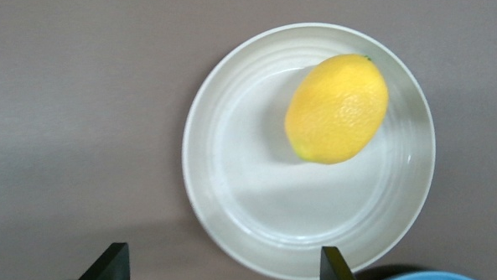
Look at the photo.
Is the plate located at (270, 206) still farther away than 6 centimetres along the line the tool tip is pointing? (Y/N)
Y

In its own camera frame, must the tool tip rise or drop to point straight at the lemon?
up

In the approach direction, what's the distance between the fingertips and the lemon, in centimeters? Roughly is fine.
4 centimetres

